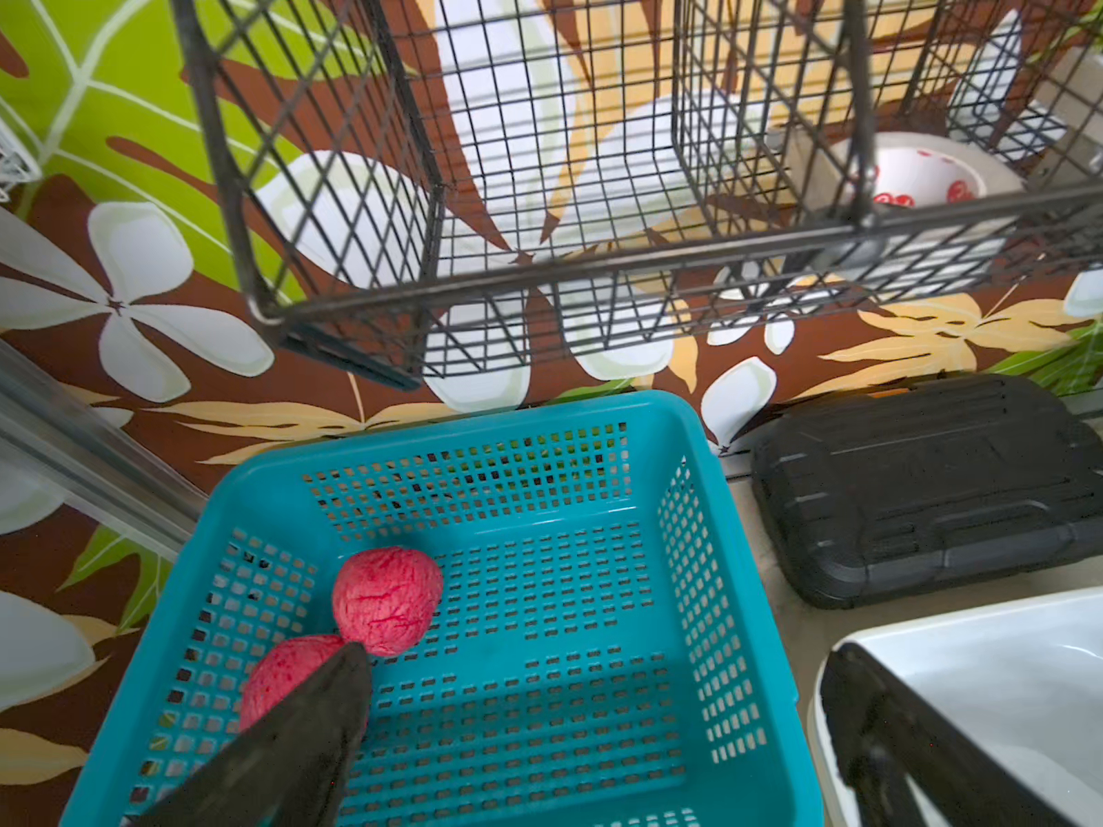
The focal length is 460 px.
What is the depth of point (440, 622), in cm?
36.0
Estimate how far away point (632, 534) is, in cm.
39.5
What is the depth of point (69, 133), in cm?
20.1
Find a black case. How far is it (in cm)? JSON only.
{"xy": [936, 484], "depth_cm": 33.0}
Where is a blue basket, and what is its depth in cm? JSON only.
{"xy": [591, 696], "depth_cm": 32.0}
